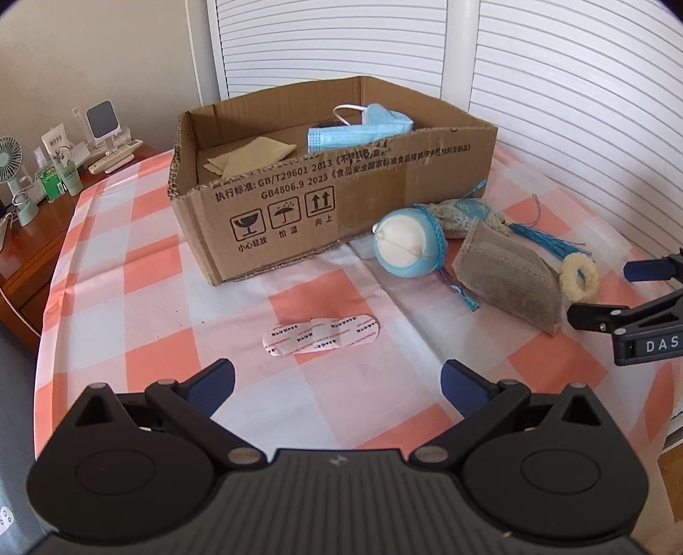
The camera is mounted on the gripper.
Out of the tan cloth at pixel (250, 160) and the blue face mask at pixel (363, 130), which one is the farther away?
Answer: The tan cloth.
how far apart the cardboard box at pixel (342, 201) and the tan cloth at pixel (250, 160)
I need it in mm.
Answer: 146 mm.
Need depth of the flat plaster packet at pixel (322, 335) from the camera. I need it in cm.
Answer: 18.5 cm.
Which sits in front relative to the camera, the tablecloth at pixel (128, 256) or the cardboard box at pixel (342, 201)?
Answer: The cardboard box.
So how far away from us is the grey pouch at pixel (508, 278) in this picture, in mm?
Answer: 186 mm.
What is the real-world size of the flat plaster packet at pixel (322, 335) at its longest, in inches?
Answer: 2.8 in.
